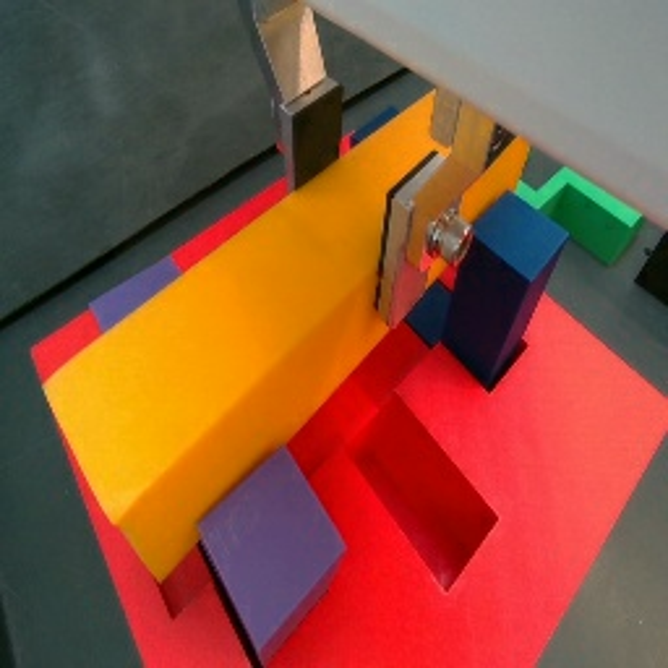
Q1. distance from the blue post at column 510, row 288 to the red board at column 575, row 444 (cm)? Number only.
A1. 7.0

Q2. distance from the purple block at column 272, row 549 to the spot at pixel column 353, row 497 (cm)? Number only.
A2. 7.0

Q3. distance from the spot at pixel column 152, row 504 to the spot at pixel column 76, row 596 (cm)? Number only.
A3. 15.9

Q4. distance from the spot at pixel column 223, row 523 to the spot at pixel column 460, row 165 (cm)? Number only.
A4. 9.6

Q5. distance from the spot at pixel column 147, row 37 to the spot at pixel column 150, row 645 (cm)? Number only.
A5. 32.2

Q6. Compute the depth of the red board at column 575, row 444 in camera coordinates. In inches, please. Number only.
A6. 7.3

